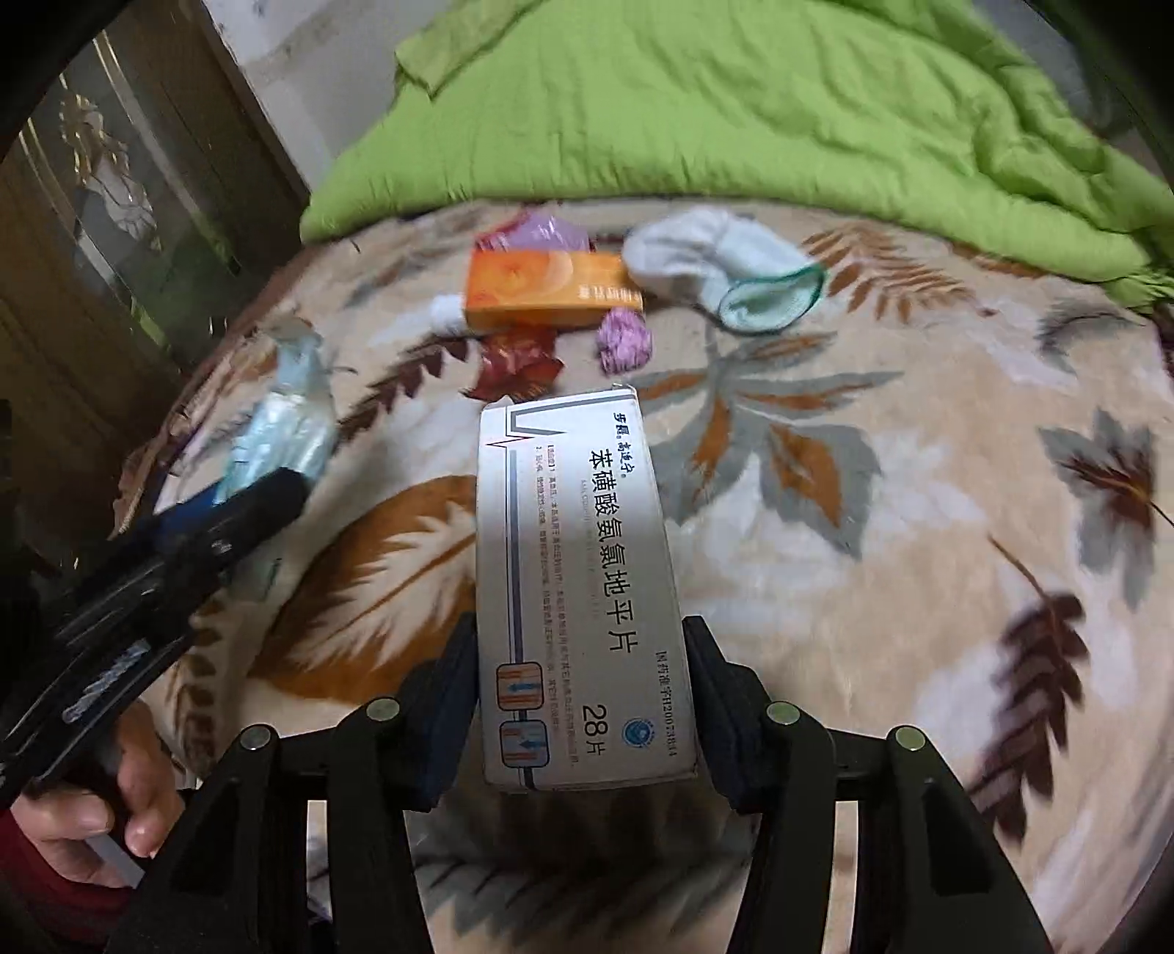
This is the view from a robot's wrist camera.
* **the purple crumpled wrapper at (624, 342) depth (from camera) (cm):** 21.7
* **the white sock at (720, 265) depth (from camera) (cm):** 19.8
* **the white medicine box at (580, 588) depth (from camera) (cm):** 10.9
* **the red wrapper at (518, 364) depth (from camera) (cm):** 22.0
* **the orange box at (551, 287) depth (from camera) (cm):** 22.7
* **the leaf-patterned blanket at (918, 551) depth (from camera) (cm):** 13.6
